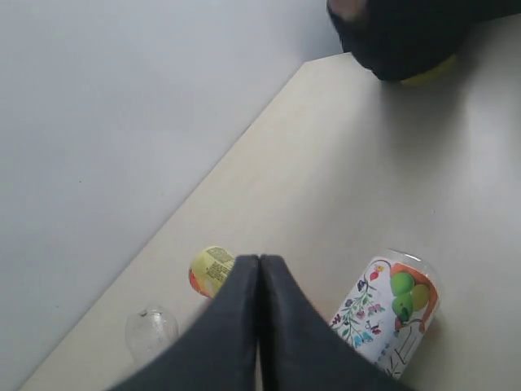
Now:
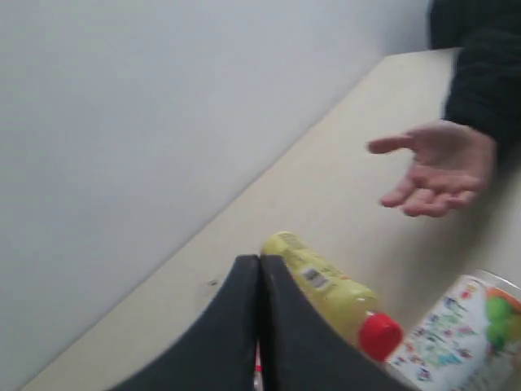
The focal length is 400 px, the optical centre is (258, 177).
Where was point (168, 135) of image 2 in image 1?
[82, 166]
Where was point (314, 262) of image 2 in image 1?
hidden
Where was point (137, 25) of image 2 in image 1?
[33, 58]
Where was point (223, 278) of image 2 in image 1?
[157, 303]
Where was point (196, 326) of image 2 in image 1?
on the gripper
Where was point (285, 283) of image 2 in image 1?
on the gripper
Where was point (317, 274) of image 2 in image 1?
hidden
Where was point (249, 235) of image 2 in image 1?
[181, 255]
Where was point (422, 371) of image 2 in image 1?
hidden
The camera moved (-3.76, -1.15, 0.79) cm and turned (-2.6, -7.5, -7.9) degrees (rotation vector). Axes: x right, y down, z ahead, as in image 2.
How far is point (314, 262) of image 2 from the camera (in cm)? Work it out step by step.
Match in image 1: hidden, so can't triangulate
Depth ~ 46.0 cm
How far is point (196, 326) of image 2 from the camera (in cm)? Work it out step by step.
Match in image 1: it moves with the camera, so can't triangulate
Depth ~ 7.8 cm
